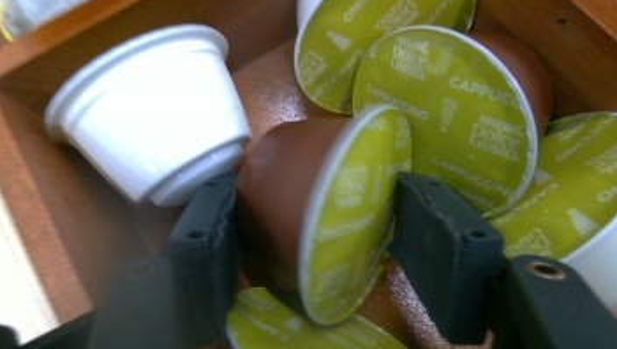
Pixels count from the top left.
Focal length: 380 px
depth of point (372, 103): 112 mm
farther one between point (286, 321) and point (425, 23): point (425, 23)
line length point (286, 321) to point (545, 155): 77 mm
camera-to-point (360, 256) distance: 81 mm
point (533, 94) camera depth: 89 mm
point (233, 6) distance to camera: 109 mm
point (545, 155) depth: 100 mm
